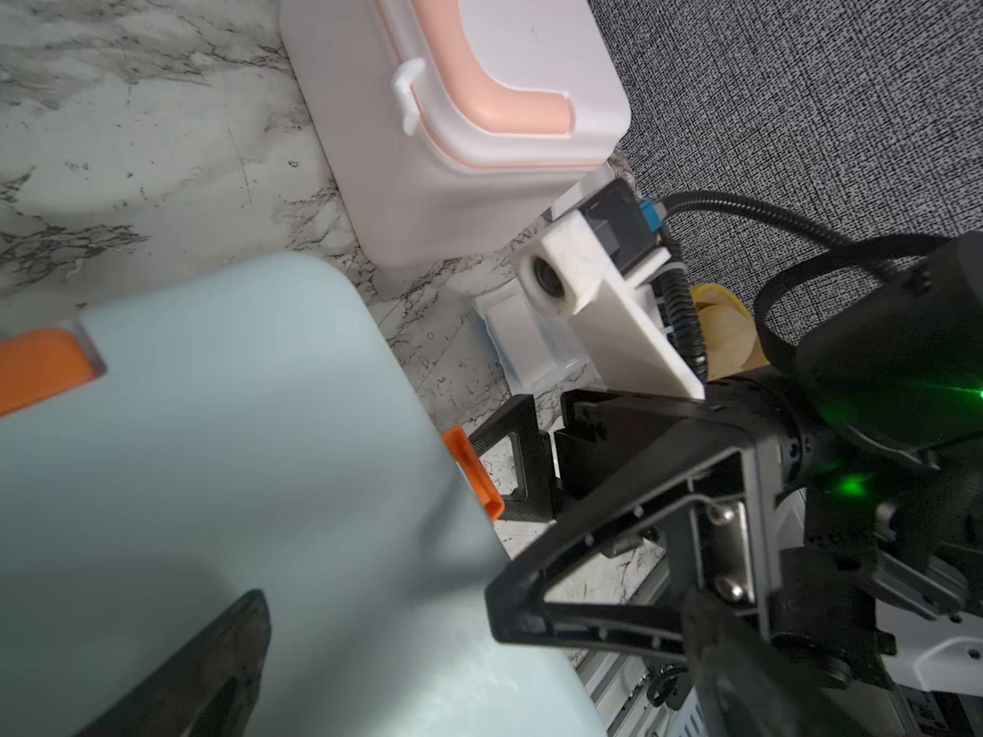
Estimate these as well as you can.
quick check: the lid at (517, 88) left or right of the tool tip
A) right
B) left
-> A
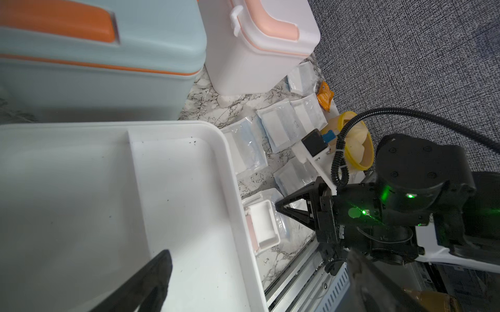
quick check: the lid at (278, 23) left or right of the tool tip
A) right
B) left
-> A
